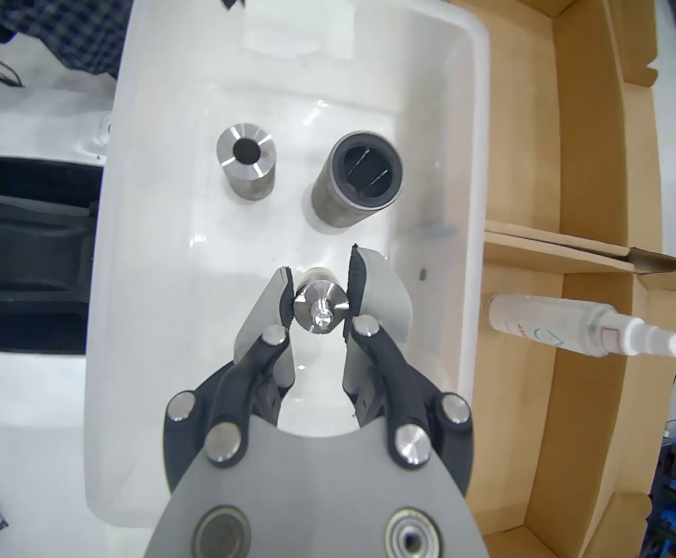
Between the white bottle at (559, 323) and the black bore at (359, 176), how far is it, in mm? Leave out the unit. 192
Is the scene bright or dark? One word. Bright
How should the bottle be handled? Keep it upright with its top closed so that nothing leaks out.
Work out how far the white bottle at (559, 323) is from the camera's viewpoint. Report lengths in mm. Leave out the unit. 183
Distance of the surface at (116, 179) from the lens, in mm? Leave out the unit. 110
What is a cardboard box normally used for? Storing or shipping things
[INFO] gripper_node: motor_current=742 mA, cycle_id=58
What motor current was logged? The logged motor current was 742 mA.
